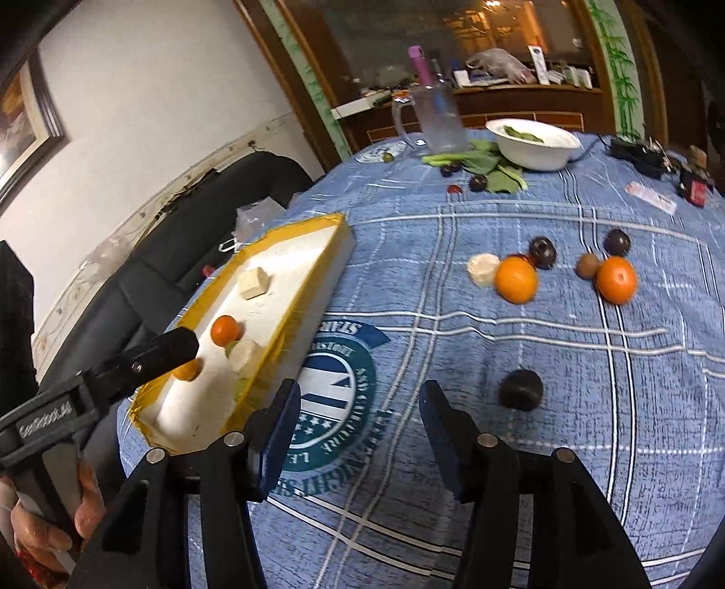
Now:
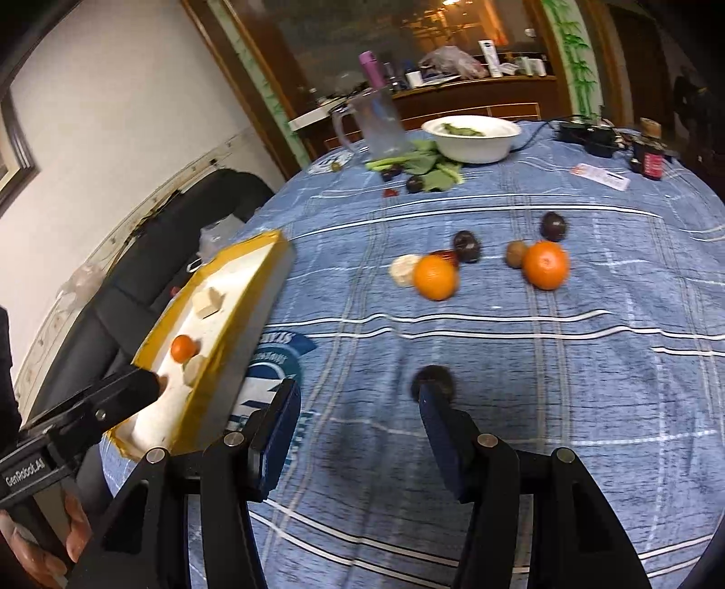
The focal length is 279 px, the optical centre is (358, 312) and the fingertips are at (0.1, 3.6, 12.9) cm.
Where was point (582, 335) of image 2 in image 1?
[645, 350]
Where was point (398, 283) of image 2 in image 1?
[476, 282]
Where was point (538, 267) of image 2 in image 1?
[613, 281]
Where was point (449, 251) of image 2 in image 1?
[525, 255]
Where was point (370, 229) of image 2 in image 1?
[439, 223]
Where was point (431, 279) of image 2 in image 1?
[516, 282]
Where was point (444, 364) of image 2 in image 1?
[530, 368]
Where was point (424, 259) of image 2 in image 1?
[506, 260]
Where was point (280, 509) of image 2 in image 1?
[350, 518]
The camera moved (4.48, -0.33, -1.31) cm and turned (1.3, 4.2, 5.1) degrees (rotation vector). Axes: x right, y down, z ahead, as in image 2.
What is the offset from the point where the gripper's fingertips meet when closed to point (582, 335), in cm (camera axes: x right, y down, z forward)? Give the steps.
Match in image 1: (645, 350)
Lens distortion: too large to triangulate
Estimated depth ≈ 13.8 cm
Right of the camera ≈ 14.6 cm
Down from the camera ≈ 1.5 cm
From the fingertips = (right, down, depth) - fingertips = (14.6, 1.5, 13.8) - (0.1, 3.6, 12.9) = (14.5, -2.1, 0.9) cm
If I closed now, would that point be between the fingertips? no
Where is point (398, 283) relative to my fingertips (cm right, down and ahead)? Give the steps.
Match in image 1: (476, 282)
Lens distortion: too large to triangulate
Estimated depth ≈ 23.5 cm
Right of the camera = (x - centre x) · depth / focal length = (398 - 358) · 23.5 / 279 = 3.4 cm
Down from the camera = (y - centre y) · depth / focal length = (283 - 312) · 23.5 / 279 = -2.4 cm
From the fingertips = (right, down, depth) - fingertips = (3.4, -2.4, 23.5) - (0.1, 3.6, 12.9) = (3.3, -6.0, 10.6) cm
If I closed now, would that point be between the fingertips? no
